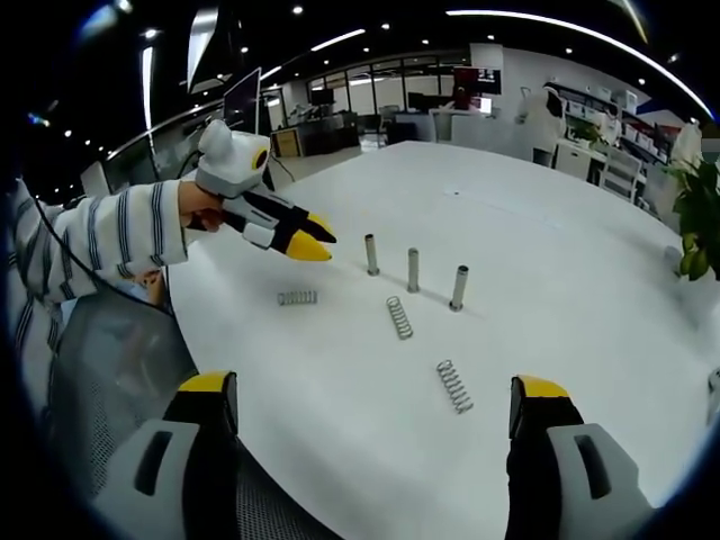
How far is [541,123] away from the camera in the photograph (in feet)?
6.149

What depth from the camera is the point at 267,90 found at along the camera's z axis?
4.230 m

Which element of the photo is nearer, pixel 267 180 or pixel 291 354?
pixel 291 354

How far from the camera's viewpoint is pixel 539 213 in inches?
16.79

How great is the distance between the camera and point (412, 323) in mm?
258

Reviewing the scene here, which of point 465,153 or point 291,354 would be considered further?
point 465,153

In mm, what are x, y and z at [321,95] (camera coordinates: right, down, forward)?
(-1039, -3913, 4033)

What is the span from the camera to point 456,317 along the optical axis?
25.5 cm

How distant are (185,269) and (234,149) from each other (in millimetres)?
362

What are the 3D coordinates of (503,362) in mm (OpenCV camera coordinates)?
(136, 89, 203)

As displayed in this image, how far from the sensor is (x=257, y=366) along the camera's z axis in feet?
0.759

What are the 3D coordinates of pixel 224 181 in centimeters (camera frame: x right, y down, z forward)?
(-14.5, -9.4, 19.5)

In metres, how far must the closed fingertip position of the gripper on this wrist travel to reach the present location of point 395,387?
0.091

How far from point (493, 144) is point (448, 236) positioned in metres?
1.018

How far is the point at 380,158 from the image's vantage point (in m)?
0.828

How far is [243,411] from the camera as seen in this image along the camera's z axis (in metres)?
0.189

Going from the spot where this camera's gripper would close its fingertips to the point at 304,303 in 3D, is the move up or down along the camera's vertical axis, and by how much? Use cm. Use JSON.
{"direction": "up", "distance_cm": 2.6}

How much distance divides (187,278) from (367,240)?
1.232ft

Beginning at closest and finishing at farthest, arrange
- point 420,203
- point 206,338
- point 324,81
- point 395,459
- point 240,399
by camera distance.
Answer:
point 395,459, point 240,399, point 206,338, point 420,203, point 324,81

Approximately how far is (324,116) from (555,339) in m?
5.716

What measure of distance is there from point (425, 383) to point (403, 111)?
541.3 cm

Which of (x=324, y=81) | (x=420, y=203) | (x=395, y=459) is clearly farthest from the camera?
(x=324, y=81)

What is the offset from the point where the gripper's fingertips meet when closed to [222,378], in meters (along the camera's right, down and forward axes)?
(-0.067, -0.018, -0.045)

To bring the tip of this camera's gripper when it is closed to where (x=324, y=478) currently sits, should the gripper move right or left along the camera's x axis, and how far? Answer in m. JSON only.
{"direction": "left", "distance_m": 0.041}

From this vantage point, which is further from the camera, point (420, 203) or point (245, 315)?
point (420, 203)

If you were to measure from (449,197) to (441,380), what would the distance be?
1.380 ft

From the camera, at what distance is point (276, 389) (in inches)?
8.23
